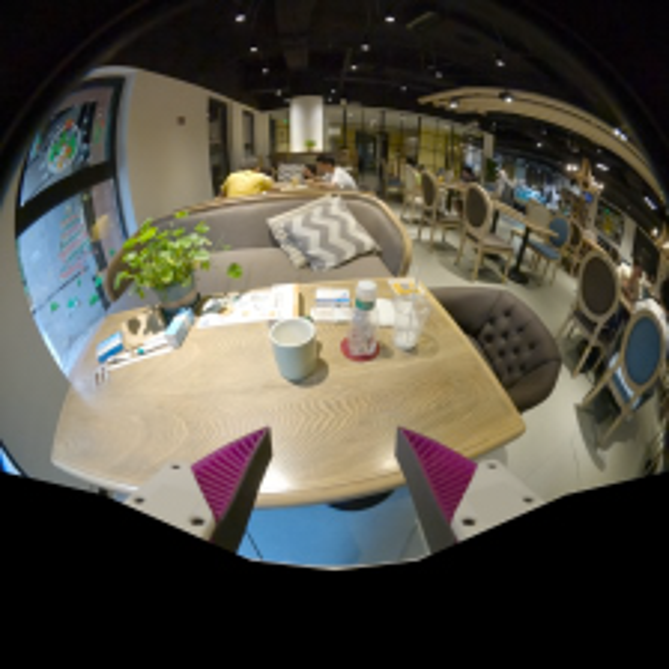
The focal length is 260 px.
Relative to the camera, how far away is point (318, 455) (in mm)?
394

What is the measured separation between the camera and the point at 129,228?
139.2cm

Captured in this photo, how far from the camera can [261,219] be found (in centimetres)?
146.3

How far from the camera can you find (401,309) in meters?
0.53

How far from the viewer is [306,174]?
2.98 metres

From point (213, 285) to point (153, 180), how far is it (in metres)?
1.43

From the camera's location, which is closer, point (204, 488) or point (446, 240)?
point (204, 488)

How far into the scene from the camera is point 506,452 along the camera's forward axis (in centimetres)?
102.9

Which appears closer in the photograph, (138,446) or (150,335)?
(138,446)

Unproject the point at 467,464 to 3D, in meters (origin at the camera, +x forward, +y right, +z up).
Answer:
(0.100, 0.062, -0.061)

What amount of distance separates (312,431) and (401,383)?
0.20 meters

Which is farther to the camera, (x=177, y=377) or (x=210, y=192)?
(x=210, y=192)

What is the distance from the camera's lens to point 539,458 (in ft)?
3.13

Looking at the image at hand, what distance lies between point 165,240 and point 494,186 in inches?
261.86

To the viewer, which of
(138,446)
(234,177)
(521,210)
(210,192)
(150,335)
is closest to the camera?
(138,446)

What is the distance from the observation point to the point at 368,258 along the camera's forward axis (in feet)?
4.66

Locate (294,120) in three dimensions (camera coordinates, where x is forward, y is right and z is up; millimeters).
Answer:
(3684, -781, 4072)

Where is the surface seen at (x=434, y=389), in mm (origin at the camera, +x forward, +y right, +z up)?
(499, 203, -114)

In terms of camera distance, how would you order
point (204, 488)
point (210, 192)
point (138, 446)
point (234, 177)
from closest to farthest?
point (204, 488), point (138, 446), point (234, 177), point (210, 192)

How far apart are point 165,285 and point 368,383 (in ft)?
1.88

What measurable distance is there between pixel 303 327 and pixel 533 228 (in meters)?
2.75

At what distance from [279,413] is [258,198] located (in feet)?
4.79

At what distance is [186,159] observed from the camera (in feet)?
6.63
